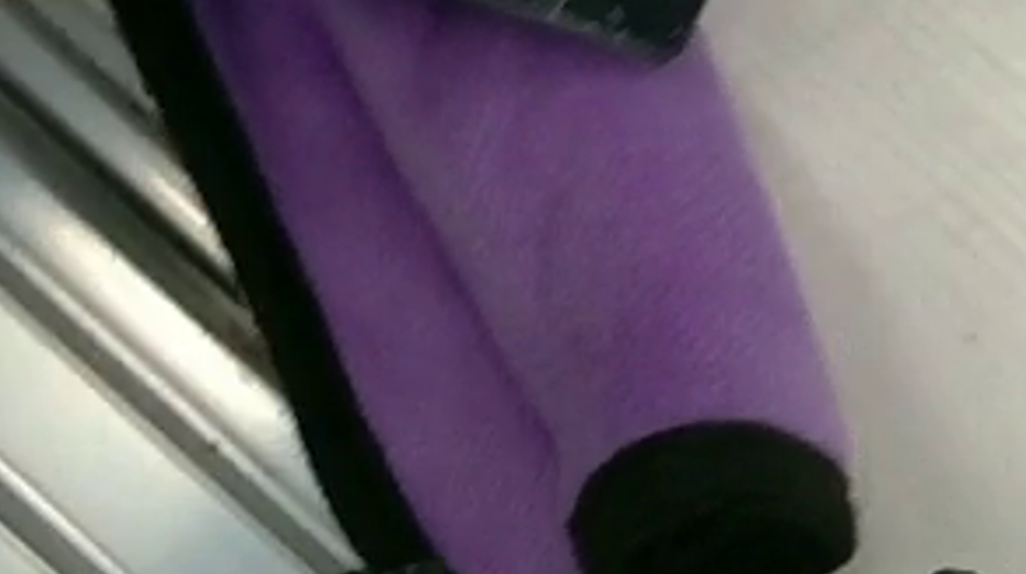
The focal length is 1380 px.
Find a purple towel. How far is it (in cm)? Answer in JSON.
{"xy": [541, 330], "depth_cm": 18.1}
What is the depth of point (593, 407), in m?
0.17
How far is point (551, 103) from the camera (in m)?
0.18
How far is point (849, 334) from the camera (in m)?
0.22
